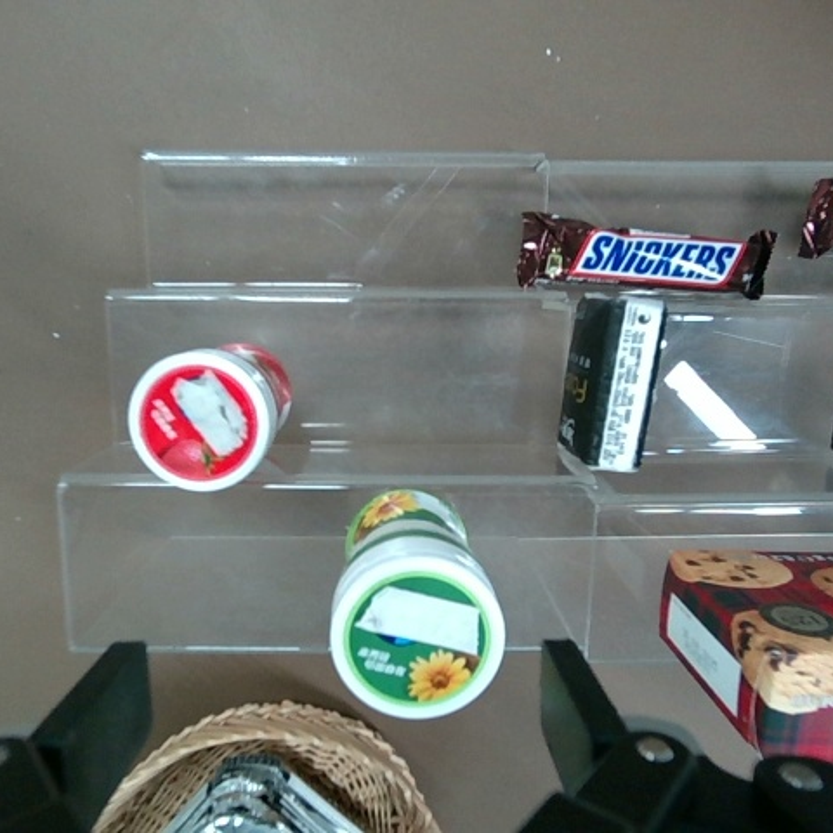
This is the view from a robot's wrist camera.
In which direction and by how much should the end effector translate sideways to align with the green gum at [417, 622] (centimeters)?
1.8 centimeters right
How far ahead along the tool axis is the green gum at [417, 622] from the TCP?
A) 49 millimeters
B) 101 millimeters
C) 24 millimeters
A)
